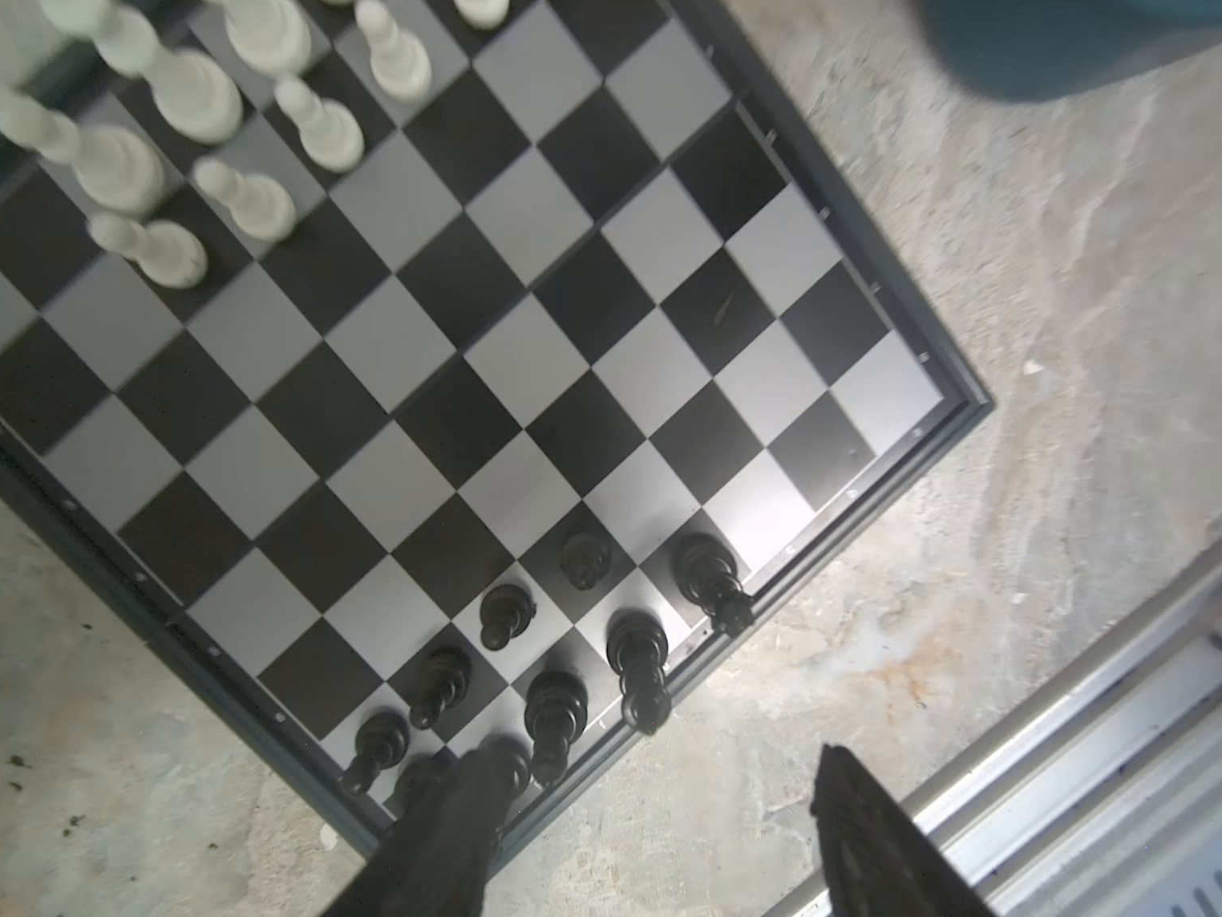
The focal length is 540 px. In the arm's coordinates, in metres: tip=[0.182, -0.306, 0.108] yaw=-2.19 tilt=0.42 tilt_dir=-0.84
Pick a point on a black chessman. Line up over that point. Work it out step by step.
Black chessman: pixel (638, 641)
Going straight down, the gripper lands at: (628, 621)
Gap right in the picture ~ 0.003 m
Gap up in the picture ~ -0.005 m
Picture right, in the arm's axes = (cos(yaw), sin(yaw)) = (cos(-2.19), sin(-2.19)) = (-0.580, -0.814)
Picture up, in the arm's axes = (-sin(yaw), cos(yaw)) = (0.814, -0.580)
Move = gap right * picture right + gap up * picture up = 0.003 * (-0.580, -0.814) + (-0.005) * (0.814, -0.580) = (-0.006, 0.000) m
Target = tip + move = (0.182, -0.306) + (-0.006, 0.000) = (0.176, -0.306) m
Length of the move = sqrt((-0.006)**2 + 0.000**2) = 0.006 m
Lined up to begin with (within 0.02 m)? 0.006 < 0.02, so yes
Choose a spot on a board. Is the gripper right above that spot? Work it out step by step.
Board: pixel (590, 317)
Going straight down, the gripper lands at: (628, 621)
Gap right in the picture ~ -0.011 m
Gap up in the picture ~ 0.089 m
Picture right, in the arm's axes = (cos(yaw), sin(yaw)) = (cos(-2.19), sin(-2.19)) = (-0.580, -0.814)
Picture up, in the arm's axes = (-sin(yaw), cos(yaw)) = (0.814, -0.580)
Move = gap right * picture right + gap up * picture up = -0.011 * (-0.580, -0.814) + 0.089 * (0.814, -0.580) = (0.079, -0.043) m
Target = tip + move = (0.182, -0.306) + (0.079, -0.043) = (0.261, -0.349) m
Length of the move = sqrt(0.079**2 + (-0.043)**2) = 0.090 m
Lined up (within 0.02 m)? 0.090 >= 0.02, so no
